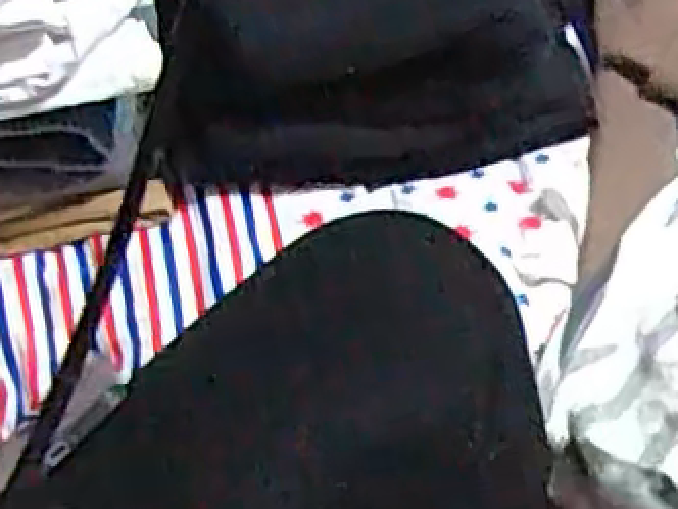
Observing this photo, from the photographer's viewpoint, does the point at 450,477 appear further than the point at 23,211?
No

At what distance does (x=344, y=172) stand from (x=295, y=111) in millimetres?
63

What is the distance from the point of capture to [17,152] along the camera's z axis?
2.277ft

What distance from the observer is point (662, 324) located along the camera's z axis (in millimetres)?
679

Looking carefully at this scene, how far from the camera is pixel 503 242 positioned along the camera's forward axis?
757 millimetres

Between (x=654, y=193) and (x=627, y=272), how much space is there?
0.254 feet

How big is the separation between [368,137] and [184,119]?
0.392 ft

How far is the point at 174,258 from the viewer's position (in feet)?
2.562

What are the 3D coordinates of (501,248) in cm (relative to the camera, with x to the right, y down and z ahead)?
(10.5, -0.4, 75.4)

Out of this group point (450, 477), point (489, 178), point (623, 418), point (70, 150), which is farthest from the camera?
point (489, 178)

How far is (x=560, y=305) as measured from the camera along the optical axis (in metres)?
0.724

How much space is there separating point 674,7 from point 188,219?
384mm

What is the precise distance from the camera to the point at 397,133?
2.479ft

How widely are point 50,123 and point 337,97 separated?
0.181 m

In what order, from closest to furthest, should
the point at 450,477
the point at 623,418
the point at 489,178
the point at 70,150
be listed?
1. the point at 450,477
2. the point at 623,418
3. the point at 70,150
4. the point at 489,178

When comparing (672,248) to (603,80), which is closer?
(672,248)

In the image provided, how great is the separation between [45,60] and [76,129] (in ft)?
0.176

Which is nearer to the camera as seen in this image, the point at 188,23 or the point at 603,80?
the point at 188,23

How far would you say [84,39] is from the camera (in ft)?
2.158

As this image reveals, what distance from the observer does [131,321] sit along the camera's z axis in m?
0.740

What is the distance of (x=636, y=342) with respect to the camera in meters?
0.686

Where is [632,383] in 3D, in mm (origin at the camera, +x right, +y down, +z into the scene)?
(166, 73, 667)

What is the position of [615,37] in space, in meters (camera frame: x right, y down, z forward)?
(0.204, -0.160, 0.849)
